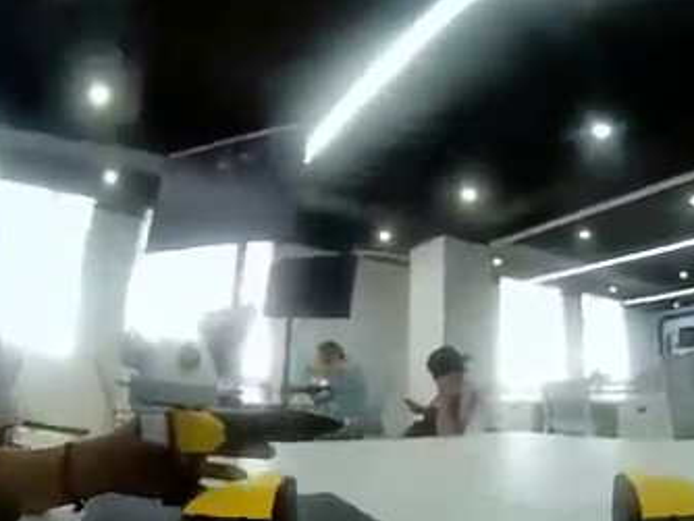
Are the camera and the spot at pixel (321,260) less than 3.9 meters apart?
yes
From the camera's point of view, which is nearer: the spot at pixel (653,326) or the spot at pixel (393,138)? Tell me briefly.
The spot at pixel (393,138).
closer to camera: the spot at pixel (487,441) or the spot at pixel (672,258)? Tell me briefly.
The spot at pixel (487,441) is the nearer one.
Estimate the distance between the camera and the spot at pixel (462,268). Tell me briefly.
About 4.94 meters from the camera.
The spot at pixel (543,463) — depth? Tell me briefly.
I'd say 0.69 meters.
